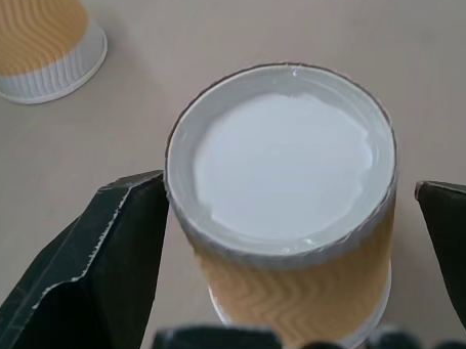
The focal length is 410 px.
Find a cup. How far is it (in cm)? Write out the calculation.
Pixel: (282, 168)
Edge pixels: (173, 206), (393, 206)
Size in pixels = 393 - 173 = 220 px
Physical size ≈ 4.5 cm
Distance from the camera = focal length * physical size / size in pixels = 410 * 4.5 / 220 = 8.4 cm
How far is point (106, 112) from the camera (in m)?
0.22
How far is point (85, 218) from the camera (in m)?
0.07
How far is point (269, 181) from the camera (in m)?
0.09
